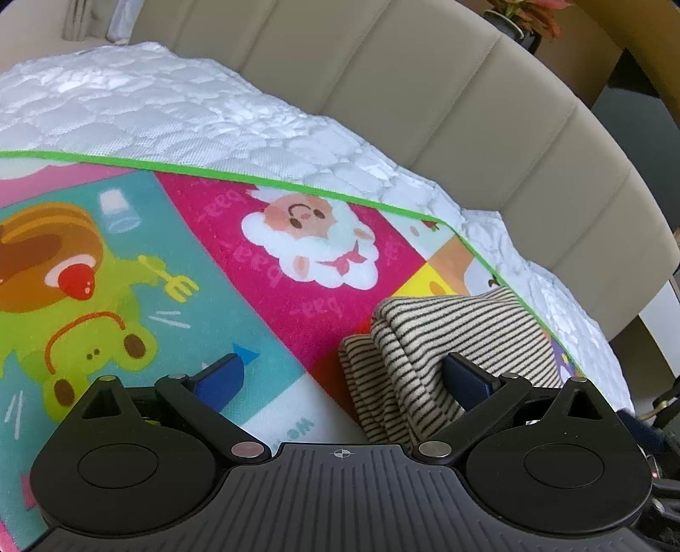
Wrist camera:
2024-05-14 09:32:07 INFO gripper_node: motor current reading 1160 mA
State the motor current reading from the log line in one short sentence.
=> The motor current reading is 1160 mA.
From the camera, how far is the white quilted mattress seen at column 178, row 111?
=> approx. 30.3 centimeters
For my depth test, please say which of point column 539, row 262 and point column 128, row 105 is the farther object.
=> point column 539, row 262
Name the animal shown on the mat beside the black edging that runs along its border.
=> The mat's edging is green, not black; a sheep.
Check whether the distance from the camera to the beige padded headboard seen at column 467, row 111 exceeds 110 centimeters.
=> no
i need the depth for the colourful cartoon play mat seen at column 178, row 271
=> approx. 17.1 centimeters
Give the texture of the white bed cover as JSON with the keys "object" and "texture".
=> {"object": "white bed cover", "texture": "quilted"}
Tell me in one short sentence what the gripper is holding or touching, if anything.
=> The gripper is touching a striped, folded piece of fabric.
